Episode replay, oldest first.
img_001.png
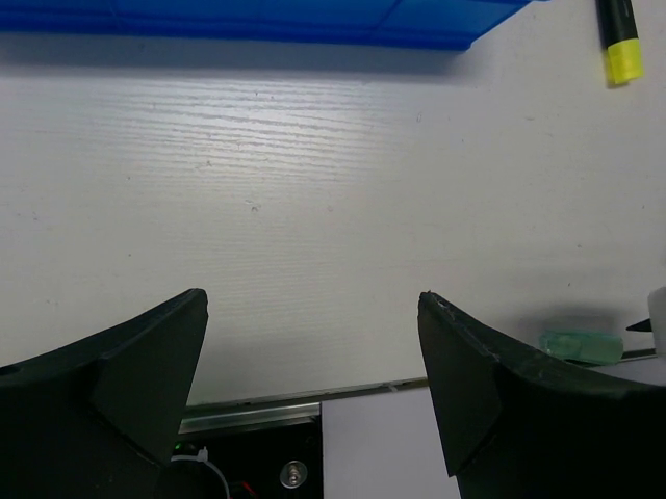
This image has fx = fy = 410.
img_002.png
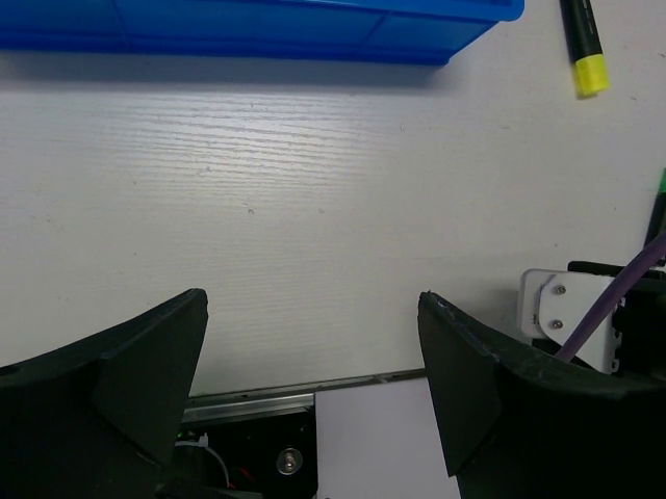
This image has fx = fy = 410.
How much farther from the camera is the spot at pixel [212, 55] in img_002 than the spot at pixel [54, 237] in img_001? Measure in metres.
0.042 m.
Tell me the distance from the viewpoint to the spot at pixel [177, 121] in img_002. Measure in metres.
0.288 m.
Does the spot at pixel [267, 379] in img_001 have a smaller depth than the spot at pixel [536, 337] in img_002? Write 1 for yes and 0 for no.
0
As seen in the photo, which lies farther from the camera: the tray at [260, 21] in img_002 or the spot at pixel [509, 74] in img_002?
The spot at pixel [509, 74] in img_002.
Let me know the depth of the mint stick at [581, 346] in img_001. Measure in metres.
0.348 m.
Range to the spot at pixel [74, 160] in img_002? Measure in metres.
0.270 m.
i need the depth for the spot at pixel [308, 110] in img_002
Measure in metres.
0.314 m.
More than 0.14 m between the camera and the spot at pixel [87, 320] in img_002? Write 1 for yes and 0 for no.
1
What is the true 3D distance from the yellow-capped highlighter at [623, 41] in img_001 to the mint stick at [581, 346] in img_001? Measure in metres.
0.261 m.
